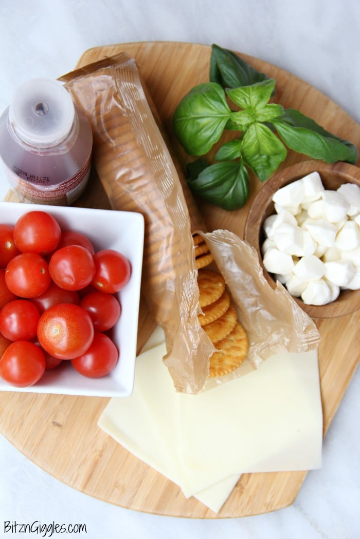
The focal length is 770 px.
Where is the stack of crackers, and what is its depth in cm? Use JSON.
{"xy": [218, 315], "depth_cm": 49.1}
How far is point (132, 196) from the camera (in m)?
0.468
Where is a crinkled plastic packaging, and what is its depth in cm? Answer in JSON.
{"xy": [174, 226], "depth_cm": 46.4}
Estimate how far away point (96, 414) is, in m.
0.503
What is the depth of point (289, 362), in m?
0.517
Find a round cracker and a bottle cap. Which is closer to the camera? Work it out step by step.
Round cracker: pixel (229, 352), depth ≈ 50.7 cm
Bottle cap: pixel (41, 112), depth ≈ 40.4 cm
Depths: 40.4 < 50.7
Closer: bottle cap
